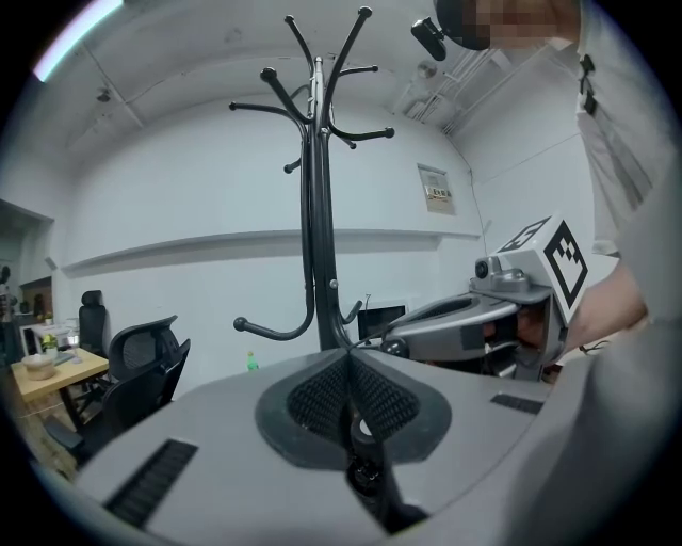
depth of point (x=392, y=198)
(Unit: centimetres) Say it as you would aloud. One hundred twenty-eight centimetres.
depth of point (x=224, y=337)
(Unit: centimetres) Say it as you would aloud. Ninety-eight centimetres.
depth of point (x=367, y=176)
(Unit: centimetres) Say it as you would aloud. One hundred twenty-four centimetres.
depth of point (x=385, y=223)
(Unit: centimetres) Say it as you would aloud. One hundred twenty-four centimetres.
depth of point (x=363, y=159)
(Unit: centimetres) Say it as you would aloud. One hundred twenty-five centimetres.
